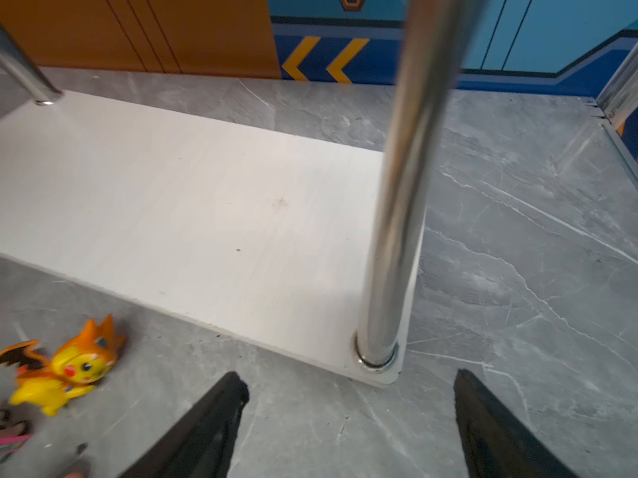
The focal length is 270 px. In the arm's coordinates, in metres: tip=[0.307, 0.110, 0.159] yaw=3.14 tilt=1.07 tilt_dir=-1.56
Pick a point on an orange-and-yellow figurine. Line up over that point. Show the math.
Orange-and-yellow figurine: pixel (57, 381)
Spot straight below the gripper: (350, 408)
Offset right in the picture ≈ -0.218 m
Offset up in the picture ≈ 0.018 m
Picture right, in the arm's axes = (cos(yaw), sin(yaw)) = (cos(3.14), sin(3.14)) = (-1.000, 0.002)
Picture up, in the arm's axes = (-sin(yaw), cos(yaw)) = (-0.002, -1.000)
Move = offset right × picture right + offset up × picture up = -0.218 × (-1.000, 0.002) + 0.018 × (-0.002, -1.000) = (0.218, -0.018) m
New position = tip + move = (0.307, 0.110) + (0.218, -0.018) = (0.525, 0.092) m
Length of the move = √(0.218² + (-0.018)²) = 0.219 m
Lined up already (within 0.02 m)? 0.219 ≥ 0.02, so no
